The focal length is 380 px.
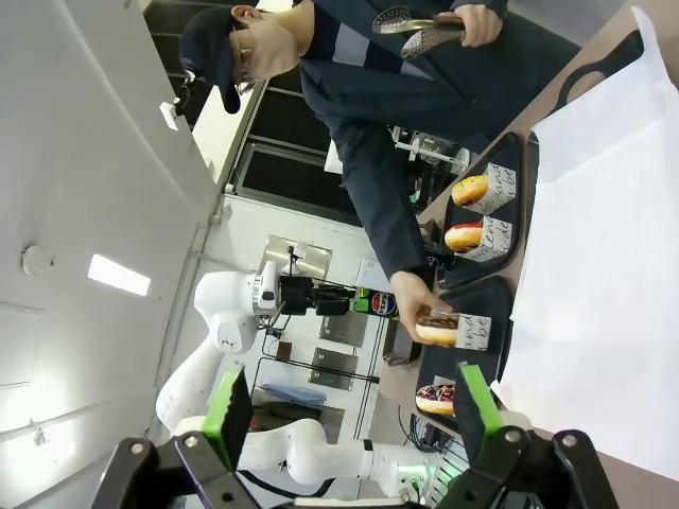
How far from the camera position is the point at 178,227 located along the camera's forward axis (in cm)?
302.8

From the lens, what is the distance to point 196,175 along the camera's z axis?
10.113ft

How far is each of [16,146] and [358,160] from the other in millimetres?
1418

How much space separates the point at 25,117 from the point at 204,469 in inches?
68.26

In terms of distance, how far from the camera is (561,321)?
0.39m

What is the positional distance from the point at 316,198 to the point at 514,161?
3.49 m

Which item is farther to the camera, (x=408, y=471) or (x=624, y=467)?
(x=408, y=471)

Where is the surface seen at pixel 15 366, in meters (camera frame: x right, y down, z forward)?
(-1.581, 0.508, 1.334)

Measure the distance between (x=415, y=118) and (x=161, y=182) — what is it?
2316mm

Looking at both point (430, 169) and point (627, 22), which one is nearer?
point (627, 22)

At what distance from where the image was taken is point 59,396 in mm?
1736

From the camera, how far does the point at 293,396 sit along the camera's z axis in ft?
11.77

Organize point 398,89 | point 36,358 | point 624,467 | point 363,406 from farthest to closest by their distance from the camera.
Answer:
point 363,406, point 36,358, point 398,89, point 624,467

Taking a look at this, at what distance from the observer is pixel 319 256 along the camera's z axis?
3946 millimetres

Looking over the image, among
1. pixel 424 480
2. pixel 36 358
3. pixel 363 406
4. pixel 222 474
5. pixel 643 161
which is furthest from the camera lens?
pixel 363 406

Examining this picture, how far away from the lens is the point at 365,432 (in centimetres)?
375.2

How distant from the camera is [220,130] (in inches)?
139.97

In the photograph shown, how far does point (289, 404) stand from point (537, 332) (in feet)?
11.54

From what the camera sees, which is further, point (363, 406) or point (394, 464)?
point (363, 406)

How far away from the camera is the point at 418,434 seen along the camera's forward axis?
1.04m

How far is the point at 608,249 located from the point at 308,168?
12.594 feet

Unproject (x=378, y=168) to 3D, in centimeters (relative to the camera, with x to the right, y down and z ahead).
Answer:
(7.5, -18.6, 74.4)

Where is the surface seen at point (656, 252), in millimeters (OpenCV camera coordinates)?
(300, -9, 277)
